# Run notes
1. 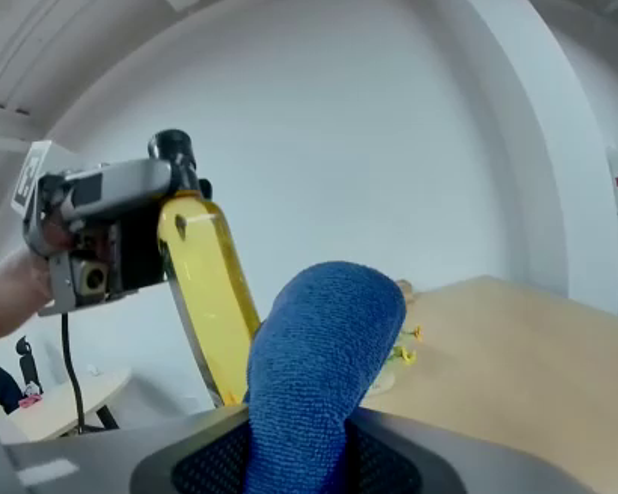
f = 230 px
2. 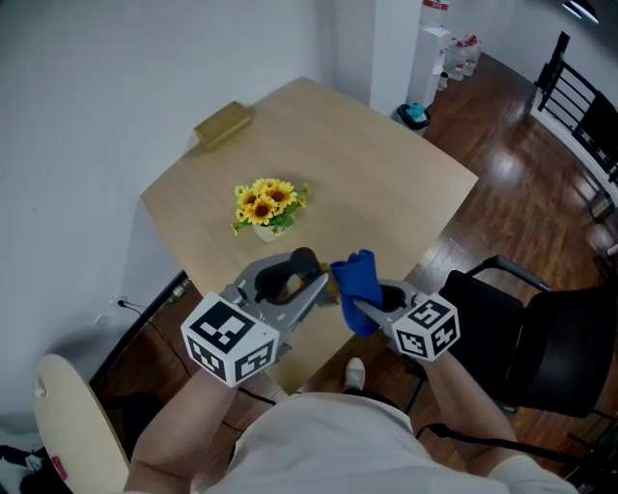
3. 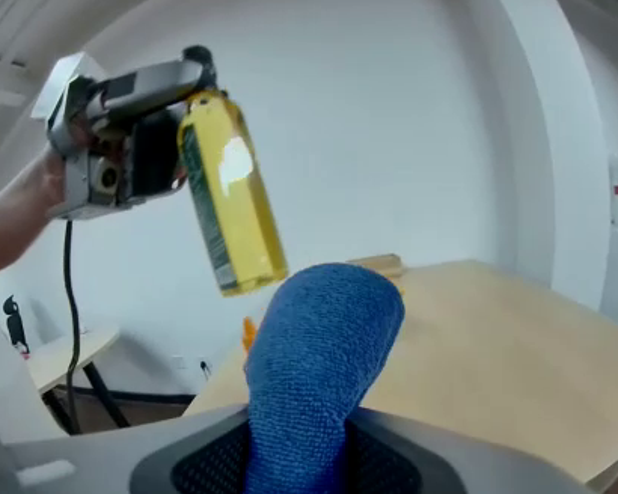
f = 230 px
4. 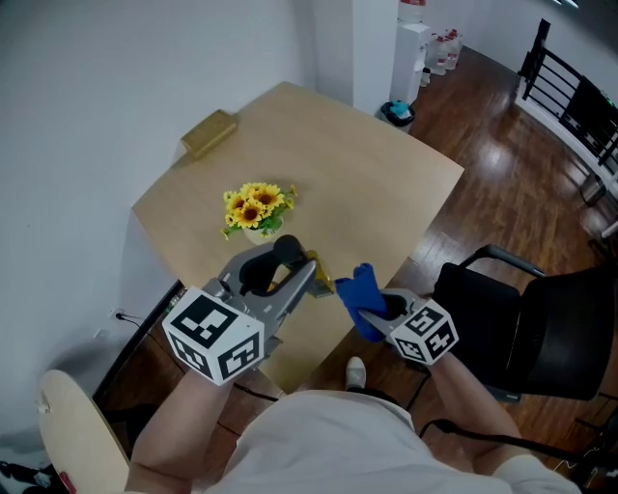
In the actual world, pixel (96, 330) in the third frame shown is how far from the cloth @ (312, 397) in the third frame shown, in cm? 159.8 cm.
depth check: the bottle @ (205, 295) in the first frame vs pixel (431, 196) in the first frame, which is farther Pixel (431, 196) in the first frame.
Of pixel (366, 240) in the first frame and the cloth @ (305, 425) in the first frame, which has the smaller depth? The cloth @ (305, 425) in the first frame.
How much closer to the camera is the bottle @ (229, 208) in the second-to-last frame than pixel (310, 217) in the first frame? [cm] 84.5 cm.
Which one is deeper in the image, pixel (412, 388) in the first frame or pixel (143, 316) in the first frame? Pixel (143, 316) in the first frame.
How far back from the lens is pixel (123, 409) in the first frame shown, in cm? 108.4 cm.
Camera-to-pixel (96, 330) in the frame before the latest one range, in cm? 96.8 cm.
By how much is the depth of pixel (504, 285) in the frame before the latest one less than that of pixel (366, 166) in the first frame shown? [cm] 34.2 cm.
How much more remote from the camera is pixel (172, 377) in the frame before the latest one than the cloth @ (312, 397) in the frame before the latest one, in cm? 109.5 cm.
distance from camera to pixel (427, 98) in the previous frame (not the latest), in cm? 92.8 cm.
